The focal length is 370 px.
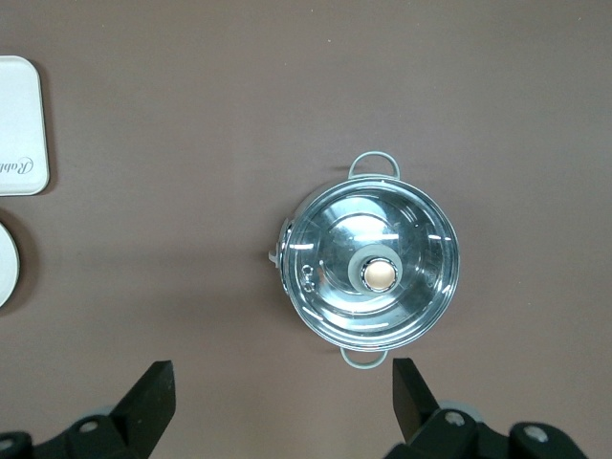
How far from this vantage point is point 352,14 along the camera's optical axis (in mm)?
596

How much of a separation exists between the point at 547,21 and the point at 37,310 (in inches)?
38.59

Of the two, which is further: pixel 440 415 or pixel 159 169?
pixel 159 169

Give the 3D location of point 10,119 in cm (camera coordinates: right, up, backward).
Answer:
(-48.2, 18.2, -59.4)

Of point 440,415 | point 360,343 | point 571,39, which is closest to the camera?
point 440,415

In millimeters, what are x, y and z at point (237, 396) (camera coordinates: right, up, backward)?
(-124, -289, -644)

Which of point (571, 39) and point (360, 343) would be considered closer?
point (360, 343)

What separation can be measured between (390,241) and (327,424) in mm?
345

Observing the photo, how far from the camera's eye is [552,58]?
0.606 metres

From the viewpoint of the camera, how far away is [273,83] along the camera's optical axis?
60.3 centimetres

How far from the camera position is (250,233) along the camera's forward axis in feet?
2.044

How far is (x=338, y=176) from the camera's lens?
0.618 meters

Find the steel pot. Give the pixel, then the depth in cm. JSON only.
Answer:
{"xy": [373, 273], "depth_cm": 44.9}

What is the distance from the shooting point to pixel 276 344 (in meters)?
0.639

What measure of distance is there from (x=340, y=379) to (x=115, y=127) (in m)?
0.571

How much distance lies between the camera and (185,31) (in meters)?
0.593

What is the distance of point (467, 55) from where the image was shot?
604 mm

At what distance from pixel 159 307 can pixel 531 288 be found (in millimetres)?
643
